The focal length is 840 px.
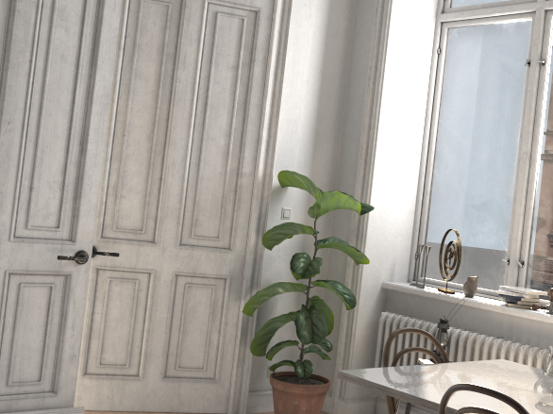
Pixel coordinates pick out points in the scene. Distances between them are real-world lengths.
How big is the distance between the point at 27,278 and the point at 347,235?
2.19 meters

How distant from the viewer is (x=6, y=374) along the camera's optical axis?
4673 mm

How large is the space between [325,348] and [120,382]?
1.30 m

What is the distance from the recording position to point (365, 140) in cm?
575

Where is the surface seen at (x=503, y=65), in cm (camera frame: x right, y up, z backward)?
(153, 95, -552)

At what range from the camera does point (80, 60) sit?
4772 mm

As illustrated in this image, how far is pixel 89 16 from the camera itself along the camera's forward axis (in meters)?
4.79

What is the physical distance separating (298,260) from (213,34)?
1580mm

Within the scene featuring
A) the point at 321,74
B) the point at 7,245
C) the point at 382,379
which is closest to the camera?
the point at 382,379

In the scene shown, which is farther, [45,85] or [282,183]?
[282,183]

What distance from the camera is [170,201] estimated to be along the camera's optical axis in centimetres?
542

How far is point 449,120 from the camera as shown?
5.85 metres

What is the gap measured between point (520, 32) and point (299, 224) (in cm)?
195

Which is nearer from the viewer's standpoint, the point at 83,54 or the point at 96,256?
the point at 83,54

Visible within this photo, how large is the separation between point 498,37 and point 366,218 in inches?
60.1

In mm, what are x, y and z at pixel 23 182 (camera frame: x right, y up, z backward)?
(-1365, 135, -4642)

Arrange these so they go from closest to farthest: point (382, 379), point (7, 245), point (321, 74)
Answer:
point (382, 379)
point (7, 245)
point (321, 74)

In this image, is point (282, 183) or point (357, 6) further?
point (357, 6)

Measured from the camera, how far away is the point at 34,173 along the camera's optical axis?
467 centimetres

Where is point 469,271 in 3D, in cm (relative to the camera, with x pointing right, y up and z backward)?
(131, -44, -561)

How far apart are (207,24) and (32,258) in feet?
6.14

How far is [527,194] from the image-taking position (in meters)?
5.27

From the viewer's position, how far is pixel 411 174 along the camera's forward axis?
593 cm
